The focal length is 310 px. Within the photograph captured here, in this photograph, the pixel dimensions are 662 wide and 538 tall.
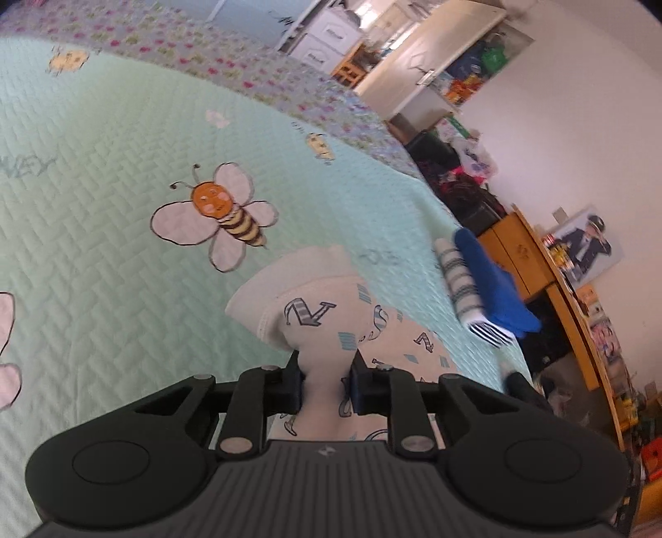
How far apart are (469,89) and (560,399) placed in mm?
2339

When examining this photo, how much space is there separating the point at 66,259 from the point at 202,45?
77.8 centimetres

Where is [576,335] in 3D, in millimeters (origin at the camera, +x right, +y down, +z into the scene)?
(1094, 238, 997)

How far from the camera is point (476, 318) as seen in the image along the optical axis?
0.57m

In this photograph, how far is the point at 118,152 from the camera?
0.28 metres

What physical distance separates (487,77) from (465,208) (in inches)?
58.06

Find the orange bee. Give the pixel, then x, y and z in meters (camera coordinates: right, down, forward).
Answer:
(215,206), at (-0.130, -0.088, 0.343)

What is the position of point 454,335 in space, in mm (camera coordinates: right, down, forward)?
(247, 104, 551)

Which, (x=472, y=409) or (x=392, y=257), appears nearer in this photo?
(x=472, y=409)

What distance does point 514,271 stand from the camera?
1.30 m

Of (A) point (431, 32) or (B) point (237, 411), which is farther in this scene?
(A) point (431, 32)

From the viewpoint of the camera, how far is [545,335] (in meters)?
1.27

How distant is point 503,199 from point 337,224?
1.81 meters

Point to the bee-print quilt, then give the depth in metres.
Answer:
(103, 248), 0.222 metres

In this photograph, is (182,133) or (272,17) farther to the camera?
(272,17)

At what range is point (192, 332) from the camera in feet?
0.80

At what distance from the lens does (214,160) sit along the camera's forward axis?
0.39 m

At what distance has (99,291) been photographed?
0.20 metres

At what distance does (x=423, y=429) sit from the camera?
6.6cm
